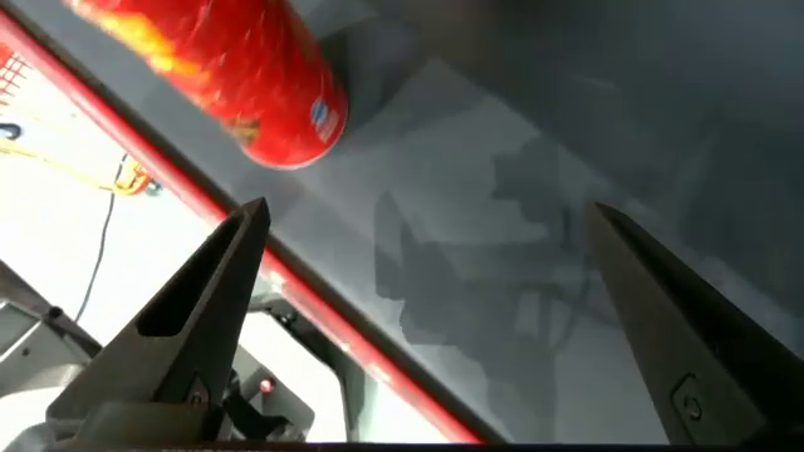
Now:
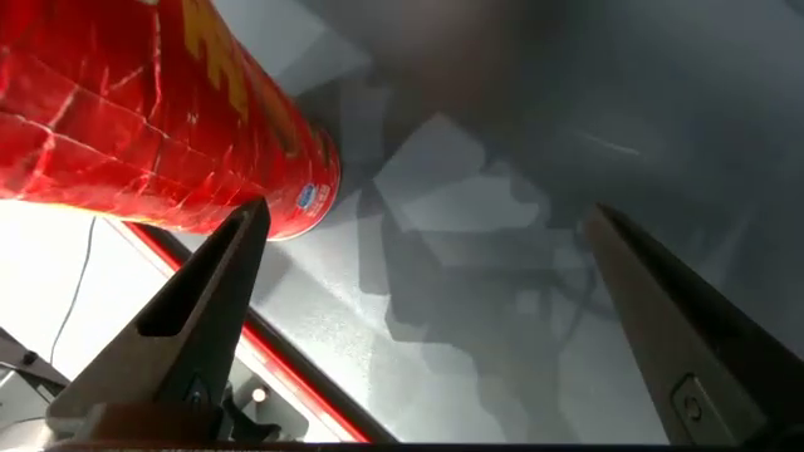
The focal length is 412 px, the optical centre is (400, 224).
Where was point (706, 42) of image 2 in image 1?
out of view
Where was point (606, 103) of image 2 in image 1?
[595, 50]
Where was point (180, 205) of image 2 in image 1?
[217, 62]
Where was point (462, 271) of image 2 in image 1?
[462, 199]
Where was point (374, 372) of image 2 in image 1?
[379, 290]
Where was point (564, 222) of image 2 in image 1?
[557, 156]
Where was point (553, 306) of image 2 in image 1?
[546, 232]
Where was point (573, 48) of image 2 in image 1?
[565, 2]
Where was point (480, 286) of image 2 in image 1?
[478, 213]
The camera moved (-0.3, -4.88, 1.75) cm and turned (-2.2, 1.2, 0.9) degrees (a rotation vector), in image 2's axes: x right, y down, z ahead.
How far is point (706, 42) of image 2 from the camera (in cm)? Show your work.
Same point in image 1: out of view, so can't triangulate
Depth by eye ≈ 22.7 cm
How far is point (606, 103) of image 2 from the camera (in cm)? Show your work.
Same point in image 1: (595, 50)
Lens distortion: small
With the camera's turn undone = (595, 50) rotated by (2.2, -1.2, -0.9) degrees = (585, 30)
Shift in y = 30 - 103 = -73 px
Pixels from centre = 30 - 224 = -194 px
Depth = (focal length × move down - pixels from centre × move ahead) / shift = (412 × (-4.88) - (-194) × 1.75) / (-73) = (-2010.56 - (-339.5)) / (-73) = -1671.06 / (-73) = 22.9 cm
